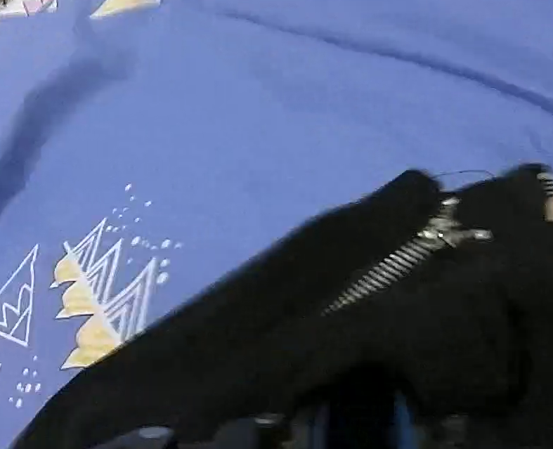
Between point (138, 145) and point (375, 133), the object deeper in the scene is point (138, 145).
Seen from the camera, of point (56, 165) and point (161, 233) the further one is point (56, 165).
A straight line from point (56, 165) to point (138, 145) would be 12.1 centimeters long.
Comparing point (6, 359) with point (83, 179), the object at greater depth is point (83, 179).
